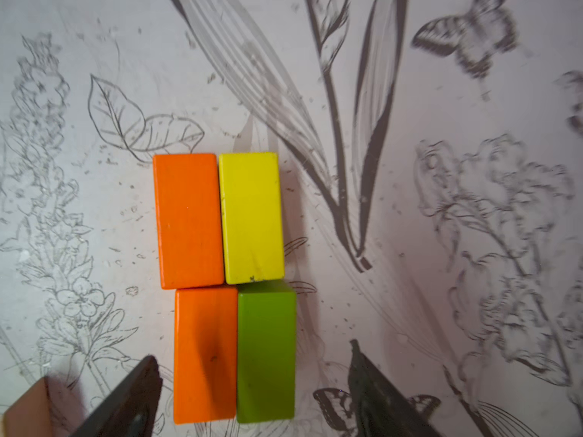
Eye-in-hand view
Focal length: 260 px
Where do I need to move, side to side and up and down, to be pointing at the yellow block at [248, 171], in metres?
left: 0.004, then up: 0.053
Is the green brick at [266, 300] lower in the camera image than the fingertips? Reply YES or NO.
NO
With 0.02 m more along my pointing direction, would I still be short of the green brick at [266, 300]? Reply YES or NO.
YES
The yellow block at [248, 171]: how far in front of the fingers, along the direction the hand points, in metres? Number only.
0.061
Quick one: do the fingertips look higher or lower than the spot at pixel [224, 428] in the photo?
higher
